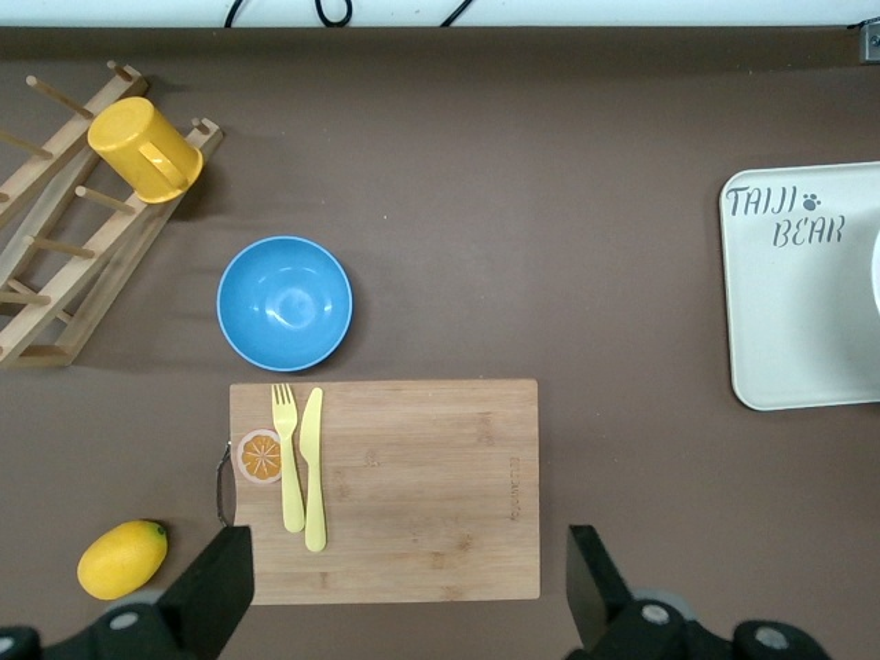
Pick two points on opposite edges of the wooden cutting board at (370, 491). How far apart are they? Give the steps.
Real size ≈ 32.3 cm
Endpoints: (236, 495), (539, 488)
Size in the image = sqrt((539 - 236)^2 + (495 - 488)^2) = 303 px
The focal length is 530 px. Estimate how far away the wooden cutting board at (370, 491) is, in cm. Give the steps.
Depth = focal length * real size / size in the image = 530 * 32.3 / 303 = 56.5 cm
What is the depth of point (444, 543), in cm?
56.9
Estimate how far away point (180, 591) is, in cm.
11.6
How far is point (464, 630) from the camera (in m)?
0.581
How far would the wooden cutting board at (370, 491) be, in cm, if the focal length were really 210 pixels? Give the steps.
Depth = focal length * real size / size in the image = 210 * 32.3 / 303 = 22.4 cm
